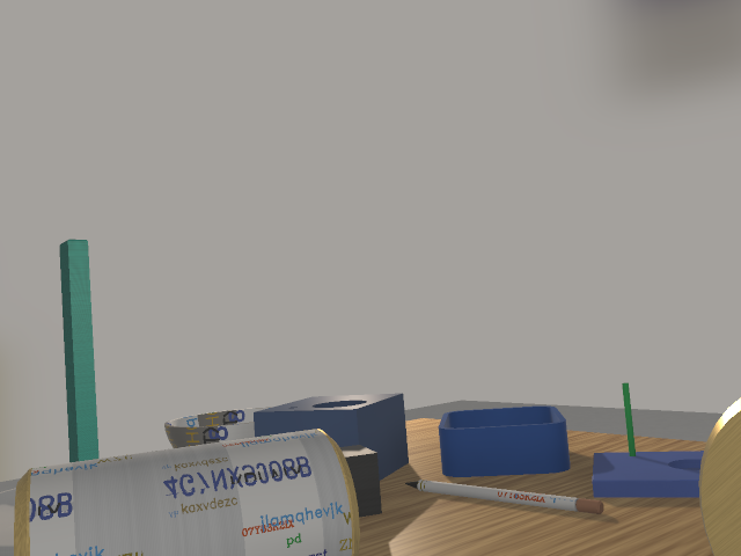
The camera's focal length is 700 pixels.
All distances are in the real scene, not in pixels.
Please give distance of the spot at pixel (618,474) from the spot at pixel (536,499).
6 centimetres
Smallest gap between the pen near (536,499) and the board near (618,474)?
3 centimetres
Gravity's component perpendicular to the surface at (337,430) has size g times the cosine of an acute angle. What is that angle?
90°
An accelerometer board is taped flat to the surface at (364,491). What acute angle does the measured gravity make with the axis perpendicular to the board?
90°
